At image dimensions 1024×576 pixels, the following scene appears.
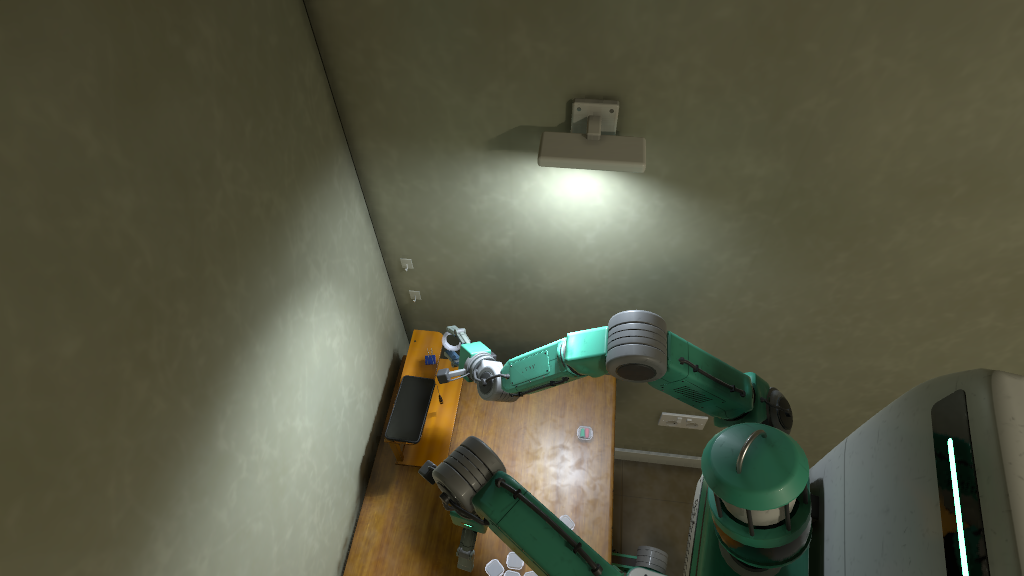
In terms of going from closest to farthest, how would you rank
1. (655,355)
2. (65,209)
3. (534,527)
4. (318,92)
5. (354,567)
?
1. (65,209)
2. (534,527)
3. (655,355)
4. (318,92)
5. (354,567)

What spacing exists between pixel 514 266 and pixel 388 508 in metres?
0.651

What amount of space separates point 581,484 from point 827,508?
58.8 cm

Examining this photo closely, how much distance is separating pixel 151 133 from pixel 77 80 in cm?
10.3

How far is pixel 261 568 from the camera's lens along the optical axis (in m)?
0.990

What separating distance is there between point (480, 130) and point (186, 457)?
2.361 feet

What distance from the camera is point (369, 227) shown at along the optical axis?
4.483 feet

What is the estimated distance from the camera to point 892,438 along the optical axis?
880 millimetres

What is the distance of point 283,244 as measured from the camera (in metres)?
0.971

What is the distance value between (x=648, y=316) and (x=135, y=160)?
746mm

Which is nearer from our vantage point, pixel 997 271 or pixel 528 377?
pixel 528 377

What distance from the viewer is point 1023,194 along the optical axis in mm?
1089

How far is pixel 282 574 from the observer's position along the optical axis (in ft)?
3.512

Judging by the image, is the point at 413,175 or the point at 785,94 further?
the point at 413,175

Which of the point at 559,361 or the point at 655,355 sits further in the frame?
the point at 559,361

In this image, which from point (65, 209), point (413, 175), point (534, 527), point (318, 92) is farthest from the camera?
point (413, 175)

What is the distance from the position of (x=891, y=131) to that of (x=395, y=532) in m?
1.296

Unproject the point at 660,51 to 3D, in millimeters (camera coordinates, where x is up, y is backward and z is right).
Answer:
(376, -959, 236)

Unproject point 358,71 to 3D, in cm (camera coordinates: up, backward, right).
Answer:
(38.0, -106.0, -27.0)

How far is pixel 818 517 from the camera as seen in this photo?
1030 millimetres

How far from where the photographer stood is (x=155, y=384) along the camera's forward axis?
0.695m

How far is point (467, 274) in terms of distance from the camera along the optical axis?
149.0 centimetres

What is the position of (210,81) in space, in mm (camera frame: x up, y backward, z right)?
(256, -748, -374)
